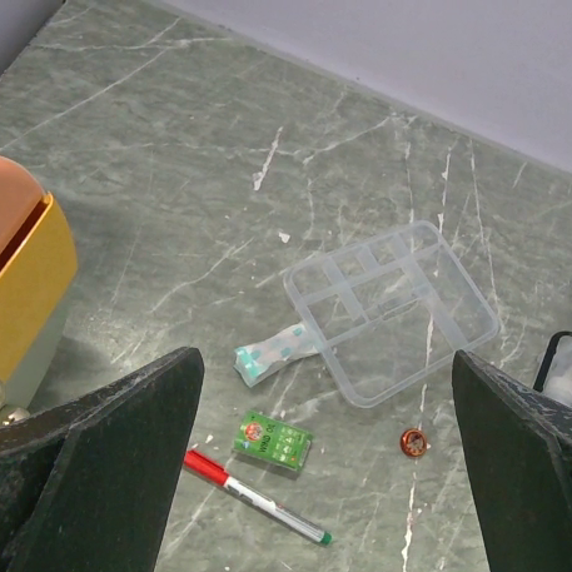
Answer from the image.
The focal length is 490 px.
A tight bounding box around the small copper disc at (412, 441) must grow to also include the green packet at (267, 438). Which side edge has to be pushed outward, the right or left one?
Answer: left
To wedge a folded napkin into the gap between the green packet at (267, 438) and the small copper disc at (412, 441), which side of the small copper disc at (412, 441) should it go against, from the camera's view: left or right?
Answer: left
